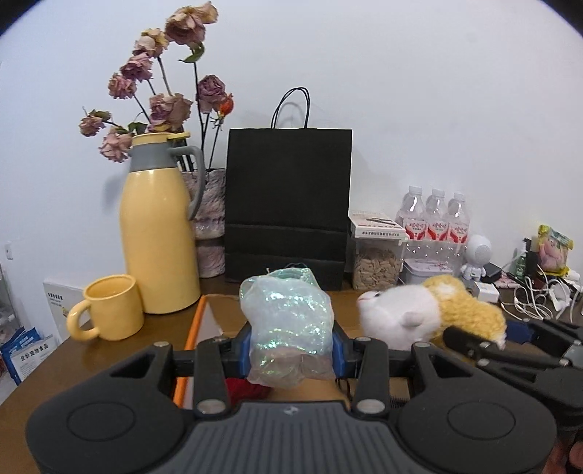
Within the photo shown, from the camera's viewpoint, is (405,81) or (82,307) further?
(405,81)

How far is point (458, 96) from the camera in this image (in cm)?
48.7

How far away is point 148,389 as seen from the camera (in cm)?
6.0

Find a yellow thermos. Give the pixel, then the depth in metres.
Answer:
[157,237], 0.399 metres

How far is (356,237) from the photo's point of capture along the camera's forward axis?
471 millimetres

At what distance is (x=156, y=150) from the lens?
37.5 centimetres

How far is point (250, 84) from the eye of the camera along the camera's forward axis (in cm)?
53.6

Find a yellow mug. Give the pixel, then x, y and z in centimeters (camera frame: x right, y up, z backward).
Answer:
(109,310), at (-27.3, -7.0, -33.4)

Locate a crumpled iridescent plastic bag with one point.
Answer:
[288,321]

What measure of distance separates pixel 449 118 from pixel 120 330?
2.668 ft

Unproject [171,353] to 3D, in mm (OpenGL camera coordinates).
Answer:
(-46, -34, -91)

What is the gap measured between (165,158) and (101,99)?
0.526 meters

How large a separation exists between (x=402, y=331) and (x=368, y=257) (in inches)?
14.27

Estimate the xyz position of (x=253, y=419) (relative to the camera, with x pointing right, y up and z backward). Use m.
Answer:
(-0.009, -0.036, -0.055)

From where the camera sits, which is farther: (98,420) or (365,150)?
(365,150)

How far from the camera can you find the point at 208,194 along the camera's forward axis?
1.718 feet

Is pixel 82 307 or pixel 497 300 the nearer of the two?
pixel 82 307

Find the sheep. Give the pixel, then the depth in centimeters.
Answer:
(419, 314), 18.1 centimeters

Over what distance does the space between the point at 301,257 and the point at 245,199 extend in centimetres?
16.4

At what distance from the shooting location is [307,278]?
147 millimetres

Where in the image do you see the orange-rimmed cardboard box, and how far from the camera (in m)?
[193,328], 0.284 m

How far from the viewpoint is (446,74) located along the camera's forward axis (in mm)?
472

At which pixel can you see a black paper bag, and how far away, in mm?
(288,208), 525 mm
